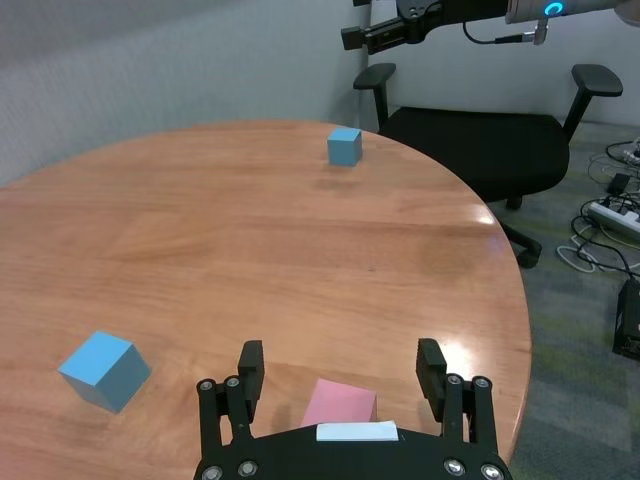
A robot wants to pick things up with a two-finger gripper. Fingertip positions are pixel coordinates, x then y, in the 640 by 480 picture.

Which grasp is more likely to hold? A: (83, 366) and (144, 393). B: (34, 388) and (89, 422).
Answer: A

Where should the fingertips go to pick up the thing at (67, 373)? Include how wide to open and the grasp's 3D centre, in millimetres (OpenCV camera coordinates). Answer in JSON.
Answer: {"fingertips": [[103, 426], [137, 338]], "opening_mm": 60, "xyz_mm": [-118, 82, 237]}

